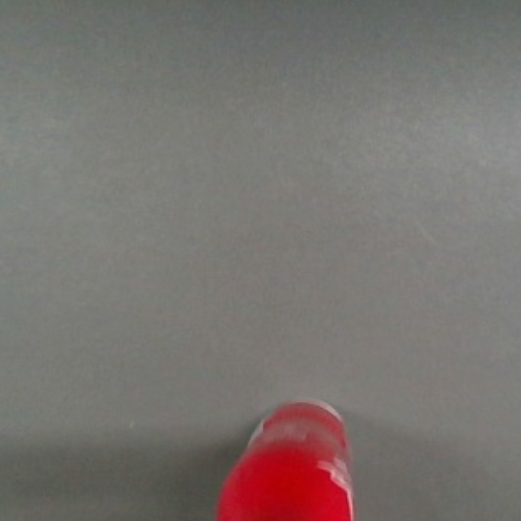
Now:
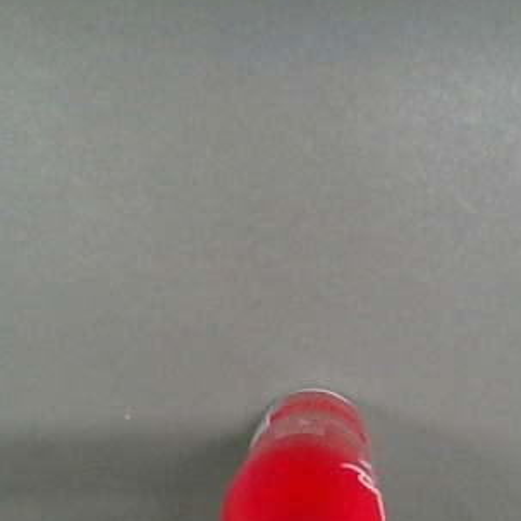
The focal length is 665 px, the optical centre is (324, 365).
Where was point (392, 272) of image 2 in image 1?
[365, 296]
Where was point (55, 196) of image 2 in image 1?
[68, 231]
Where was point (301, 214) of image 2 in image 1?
[285, 245]
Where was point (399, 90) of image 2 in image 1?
[370, 137]
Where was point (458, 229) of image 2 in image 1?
[422, 259]
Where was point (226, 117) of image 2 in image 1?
[218, 162]
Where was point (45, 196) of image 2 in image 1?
[59, 231]
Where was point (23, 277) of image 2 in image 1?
[39, 302]
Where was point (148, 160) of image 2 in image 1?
[150, 199]
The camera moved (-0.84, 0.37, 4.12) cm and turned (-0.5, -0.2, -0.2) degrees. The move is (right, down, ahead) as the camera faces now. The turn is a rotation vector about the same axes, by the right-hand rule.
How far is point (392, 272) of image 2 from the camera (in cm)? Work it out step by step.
Same point in image 1: (365, 296)
Lens distortion: small
With the camera's turn undone = (365, 296) rotated by (0.5, 0.2, 0.2) degrees = (368, 290)
Disparity in x = 368 - 392 = -24 px
Pixels from centre = 368 - 324 = 44 px
Depth = (focal length × move right - pixels from centre × move ahead) / disparity = (665 × (-0.84) - 44 × 4.12) / (-24) = (-558.6 - 181.28) / (-24) = -739.88 / (-24) = 30.8 cm
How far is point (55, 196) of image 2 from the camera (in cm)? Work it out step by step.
Same point in image 1: (68, 231)
Lens distortion: small
With the camera's turn undone = (68, 231) rotated by (0.5, 0.2, 0.2) degrees = (71, 224)
Disparity in y = 224 - 196 = 28 px
Pixels from centre = 224 - 365 = -141 px
Depth = (focal length × move down - pixels from centre × move ahead) / disparity = (665 × 0.37 - (-141) × 4.12) / 28 = (246.05 - (-580.92)) / 28 = 826.97 / 28 = 29.5 cm
